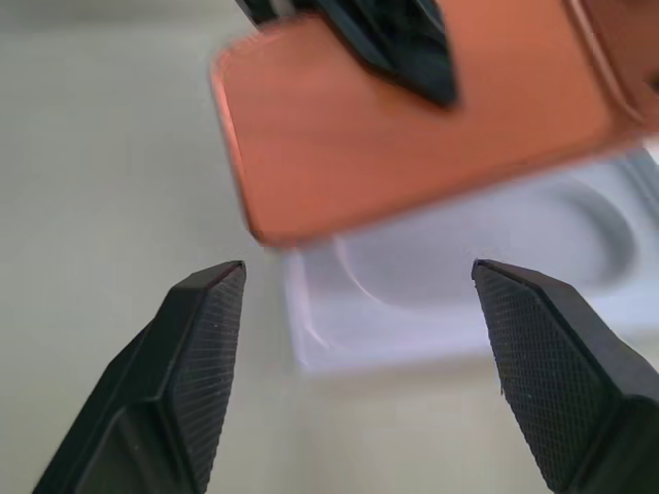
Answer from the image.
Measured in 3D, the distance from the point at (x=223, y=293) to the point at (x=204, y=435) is 3cm.
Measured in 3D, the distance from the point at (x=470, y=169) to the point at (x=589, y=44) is 5cm.
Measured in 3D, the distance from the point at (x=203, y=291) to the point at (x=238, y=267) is 2cm.
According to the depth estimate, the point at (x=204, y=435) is 7cm from the camera.
